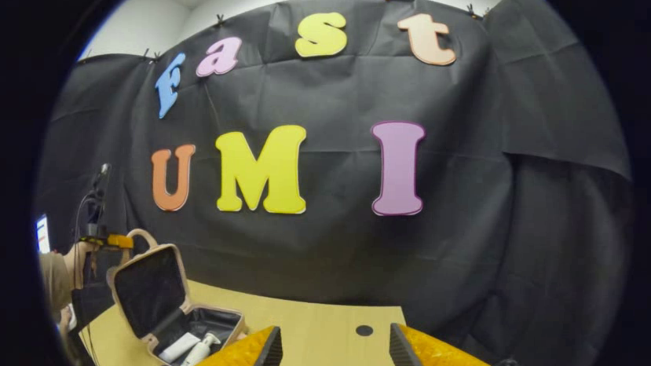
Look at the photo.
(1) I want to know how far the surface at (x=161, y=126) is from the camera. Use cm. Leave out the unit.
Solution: 95.3
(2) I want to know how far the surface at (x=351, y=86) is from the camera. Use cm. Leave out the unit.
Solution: 75.9
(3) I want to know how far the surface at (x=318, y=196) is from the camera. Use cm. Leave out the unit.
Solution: 75.3
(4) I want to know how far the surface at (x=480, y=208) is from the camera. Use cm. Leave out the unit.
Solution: 70.0
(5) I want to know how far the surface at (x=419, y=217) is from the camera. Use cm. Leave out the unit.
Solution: 71.3
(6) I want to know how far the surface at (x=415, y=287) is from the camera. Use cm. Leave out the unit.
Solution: 72.5
